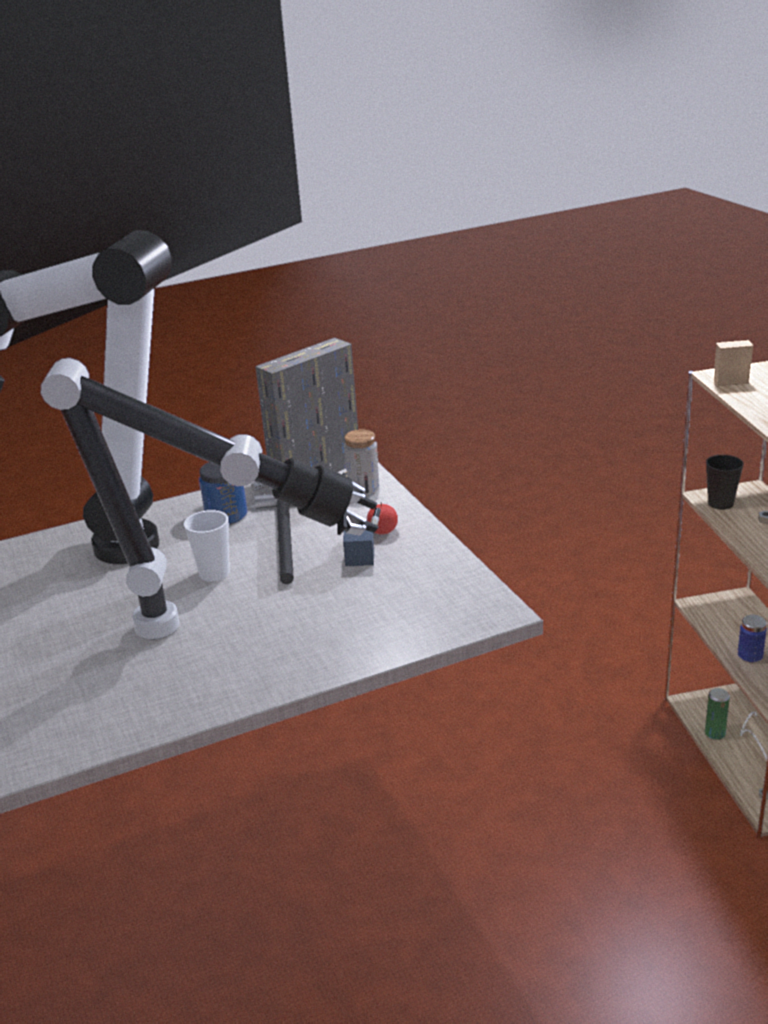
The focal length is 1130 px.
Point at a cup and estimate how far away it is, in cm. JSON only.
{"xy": [209, 543], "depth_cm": 199.3}
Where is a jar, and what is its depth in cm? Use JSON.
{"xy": [362, 460], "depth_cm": 224.0}
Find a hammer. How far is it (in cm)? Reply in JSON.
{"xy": [282, 534], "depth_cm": 212.4}
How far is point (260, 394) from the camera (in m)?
2.240
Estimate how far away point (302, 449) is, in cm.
229.9
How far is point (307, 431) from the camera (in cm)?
229.1
